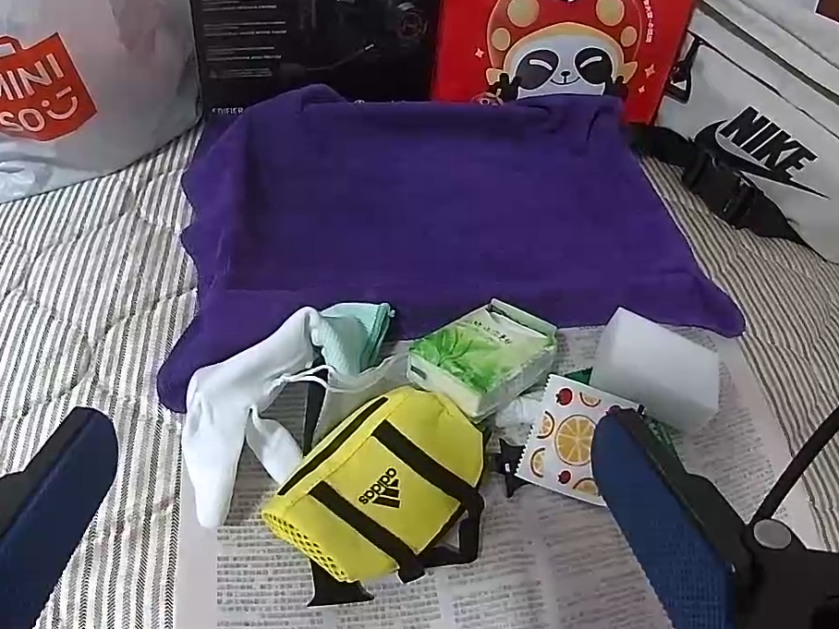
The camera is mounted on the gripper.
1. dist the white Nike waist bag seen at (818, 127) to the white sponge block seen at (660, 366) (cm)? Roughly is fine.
30cm.
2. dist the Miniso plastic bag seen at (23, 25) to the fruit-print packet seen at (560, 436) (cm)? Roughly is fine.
42cm.
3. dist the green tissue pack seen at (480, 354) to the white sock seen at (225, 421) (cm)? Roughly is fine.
14cm.
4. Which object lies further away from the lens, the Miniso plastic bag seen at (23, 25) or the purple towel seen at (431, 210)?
The purple towel.
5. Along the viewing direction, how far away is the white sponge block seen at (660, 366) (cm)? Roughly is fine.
30cm.
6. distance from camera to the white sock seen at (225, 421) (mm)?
265mm.
